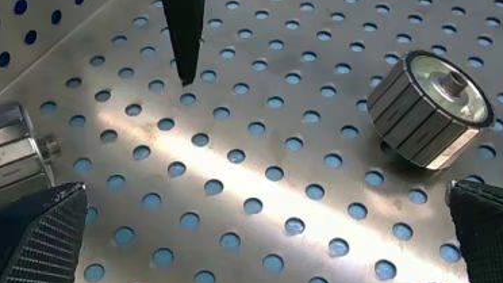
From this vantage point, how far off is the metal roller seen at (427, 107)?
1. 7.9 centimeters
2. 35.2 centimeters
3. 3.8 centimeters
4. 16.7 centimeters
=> 4.
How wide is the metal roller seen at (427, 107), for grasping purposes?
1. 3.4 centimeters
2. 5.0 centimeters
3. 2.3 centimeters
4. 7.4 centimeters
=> 1.
